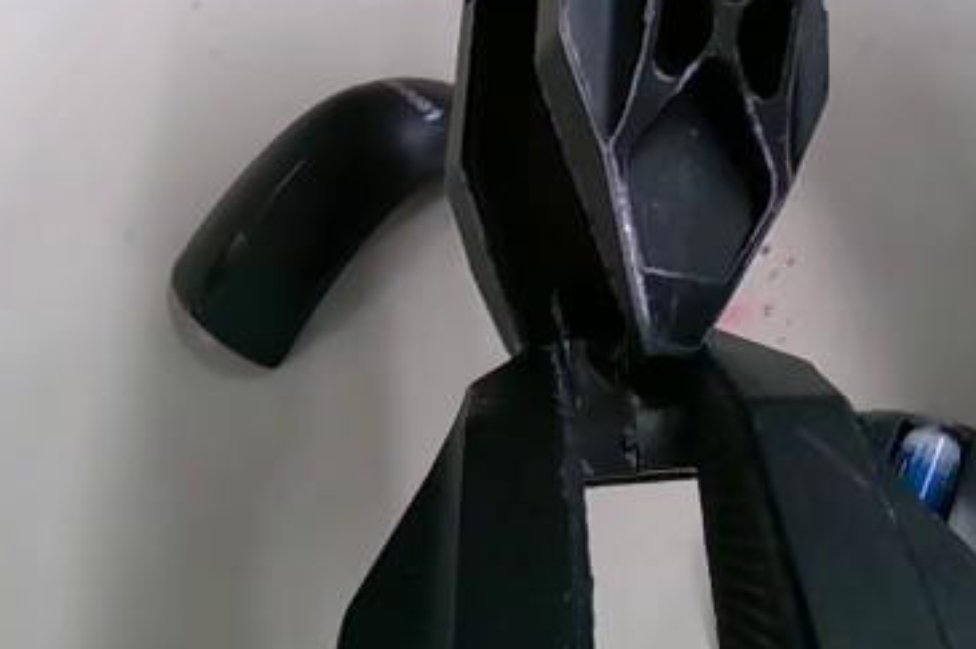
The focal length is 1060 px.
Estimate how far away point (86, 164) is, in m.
0.355
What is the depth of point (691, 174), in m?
0.095
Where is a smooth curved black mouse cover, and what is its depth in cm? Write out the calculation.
Location: (306, 228)
Opposite edges: (205, 331), (428, 78)
Apparent size = sqrt((428 - 205)^2 + (331 - 78)^2) = 337 px
True size: about 9.6 cm
Distance from the camera = focal length * true size / apparent size = 1060 * 9.6 / 337 = 30.2 cm
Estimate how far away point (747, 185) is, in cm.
9.7
